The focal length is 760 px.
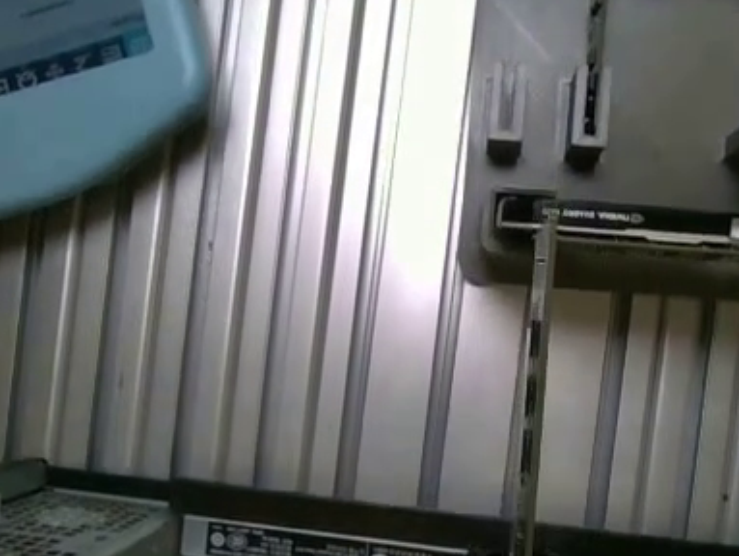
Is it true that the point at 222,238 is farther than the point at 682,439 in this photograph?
Yes

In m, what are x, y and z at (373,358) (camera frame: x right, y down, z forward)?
(0.002, 0.038, 0.355)

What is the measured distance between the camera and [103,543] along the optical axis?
0.288 metres

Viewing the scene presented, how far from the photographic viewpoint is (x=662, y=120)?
0.339 metres

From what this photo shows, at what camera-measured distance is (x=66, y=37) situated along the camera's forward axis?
0.346 meters

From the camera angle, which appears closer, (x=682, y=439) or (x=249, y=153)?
(x=682, y=439)

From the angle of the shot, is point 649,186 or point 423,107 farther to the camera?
point 423,107

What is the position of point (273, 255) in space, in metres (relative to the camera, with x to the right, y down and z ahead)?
(-0.044, -0.010, 0.364)

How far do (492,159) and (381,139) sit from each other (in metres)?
0.053

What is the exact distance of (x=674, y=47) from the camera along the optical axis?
34.2cm

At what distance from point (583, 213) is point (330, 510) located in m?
0.172

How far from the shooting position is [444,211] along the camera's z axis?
1.169 feet

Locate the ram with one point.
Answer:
(533, 381)

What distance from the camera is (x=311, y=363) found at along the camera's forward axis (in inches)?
14.05

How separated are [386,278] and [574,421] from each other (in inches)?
4.31

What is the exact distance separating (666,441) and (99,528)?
24.8 cm

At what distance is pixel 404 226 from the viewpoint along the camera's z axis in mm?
358

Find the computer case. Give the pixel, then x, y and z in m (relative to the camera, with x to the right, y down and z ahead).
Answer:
[70, 547], at (-0.109, 0.099, 0.281)

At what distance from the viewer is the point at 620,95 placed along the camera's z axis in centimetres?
34.2
